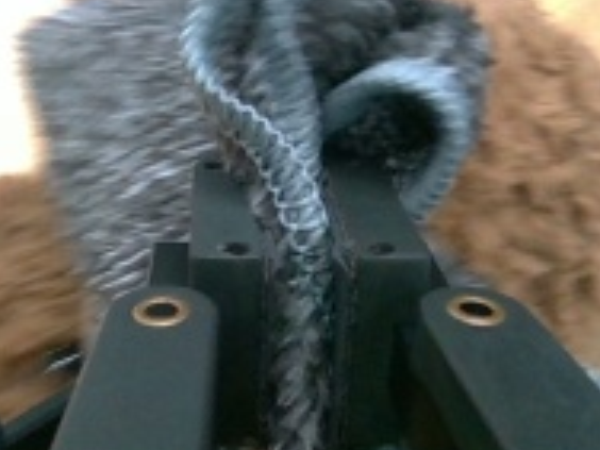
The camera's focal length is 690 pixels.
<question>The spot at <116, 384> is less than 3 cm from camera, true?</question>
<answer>no</answer>
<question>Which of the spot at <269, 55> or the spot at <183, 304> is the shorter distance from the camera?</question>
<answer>spot at <183, 304></answer>
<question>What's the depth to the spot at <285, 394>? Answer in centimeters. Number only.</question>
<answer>9.0</answer>
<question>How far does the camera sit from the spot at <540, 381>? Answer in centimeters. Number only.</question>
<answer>6.8</answer>
